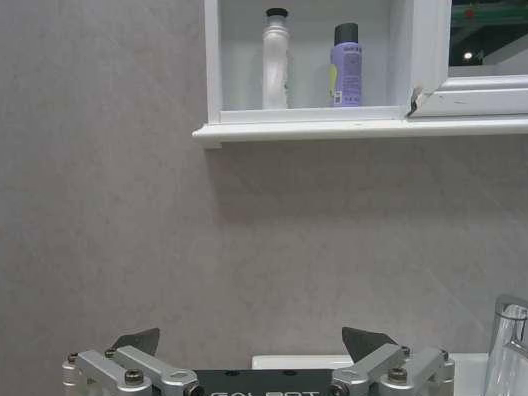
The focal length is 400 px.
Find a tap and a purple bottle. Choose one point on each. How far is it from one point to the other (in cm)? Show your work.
Tap: pixel (513, 310), depth: about 58.1 cm
Purple bottle: pixel (346, 52), depth: about 55.7 cm
Difference in the image plane: about 45.1 cm
Depth difference = 58.1 - 55.7 = 2.4 cm
Straight-line distance = sqrt(difference in the image plane^2 + depth difference^2) = sqrt(45.1^2 + 2.4^2) = 45.2 cm
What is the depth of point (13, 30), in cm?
65.0
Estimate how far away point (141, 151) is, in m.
0.669
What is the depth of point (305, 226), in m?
0.671
